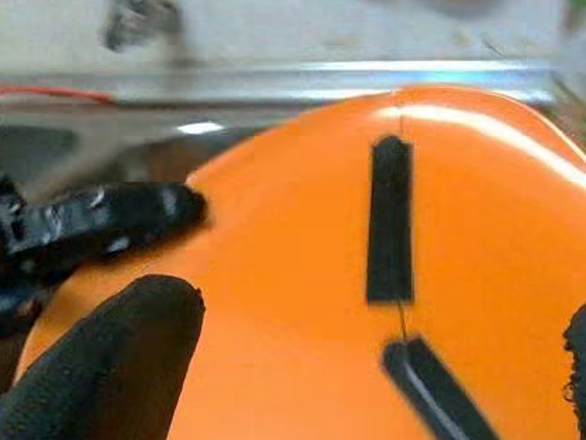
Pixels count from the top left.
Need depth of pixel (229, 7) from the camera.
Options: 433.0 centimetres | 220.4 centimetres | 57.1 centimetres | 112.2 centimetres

57.1 centimetres

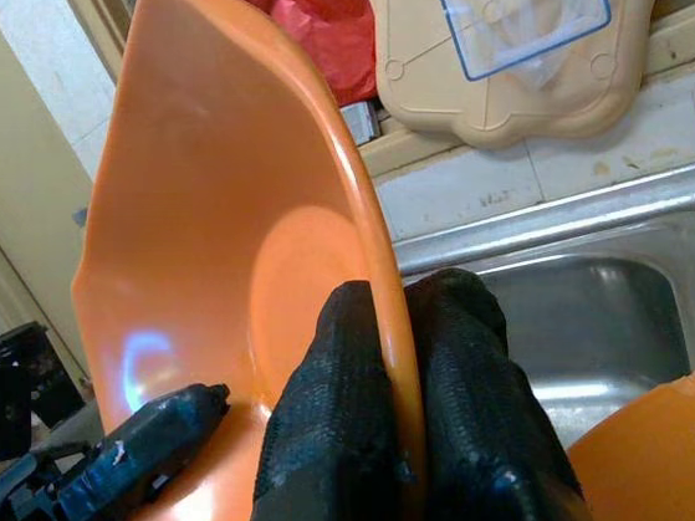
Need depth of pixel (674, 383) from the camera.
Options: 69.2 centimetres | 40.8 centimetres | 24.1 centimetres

24.1 centimetres

